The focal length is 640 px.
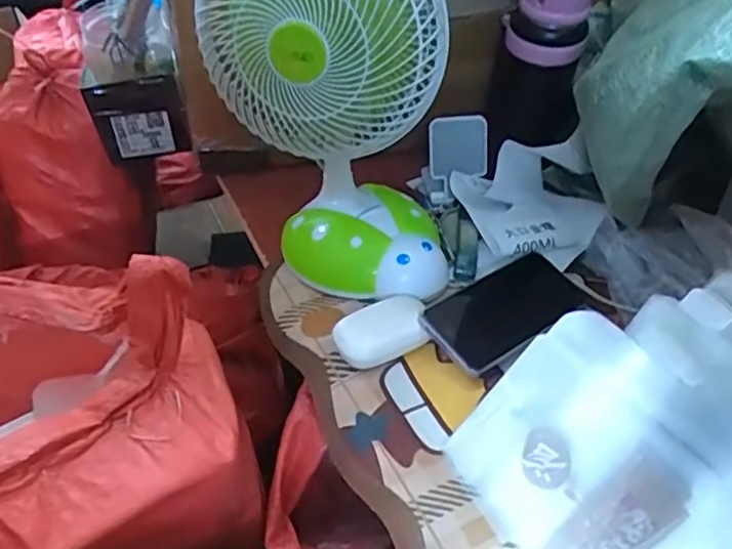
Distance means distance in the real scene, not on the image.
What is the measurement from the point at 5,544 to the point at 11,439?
68mm

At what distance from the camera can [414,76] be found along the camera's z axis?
1.676 feet

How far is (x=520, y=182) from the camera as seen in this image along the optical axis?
0.677m

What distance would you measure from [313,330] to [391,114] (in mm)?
212

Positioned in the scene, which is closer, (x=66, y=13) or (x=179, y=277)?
(x=179, y=277)

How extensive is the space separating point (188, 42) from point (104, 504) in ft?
1.588

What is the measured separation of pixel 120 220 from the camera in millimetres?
974

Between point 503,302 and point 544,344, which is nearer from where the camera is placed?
point 544,344

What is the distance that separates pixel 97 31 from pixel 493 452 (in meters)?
0.629

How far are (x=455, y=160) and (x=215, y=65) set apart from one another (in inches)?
11.88

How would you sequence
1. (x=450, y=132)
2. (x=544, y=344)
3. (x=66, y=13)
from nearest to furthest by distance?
(x=544, y=344) → (x=450, y=132) → (x=66, y=13)

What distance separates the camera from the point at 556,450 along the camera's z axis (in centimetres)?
45.5

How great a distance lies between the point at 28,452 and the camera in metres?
0.430

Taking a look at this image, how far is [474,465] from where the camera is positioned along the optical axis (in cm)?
47.9

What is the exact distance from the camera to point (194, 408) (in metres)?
0.493

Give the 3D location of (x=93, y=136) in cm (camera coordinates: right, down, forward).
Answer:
(-36.4, -18.4, 86.2)

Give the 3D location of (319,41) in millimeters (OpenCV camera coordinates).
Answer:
(-36, -178, 491)

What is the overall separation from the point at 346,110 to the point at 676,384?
0.320 metres

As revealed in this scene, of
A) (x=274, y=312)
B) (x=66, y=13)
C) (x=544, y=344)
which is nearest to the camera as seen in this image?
(x=544, y=344)

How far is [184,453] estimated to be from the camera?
0.473m

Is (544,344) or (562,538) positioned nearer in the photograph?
(562,538)

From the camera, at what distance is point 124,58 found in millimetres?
747

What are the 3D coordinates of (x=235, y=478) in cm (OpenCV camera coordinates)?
(-10.5, 16.4, 51.7)
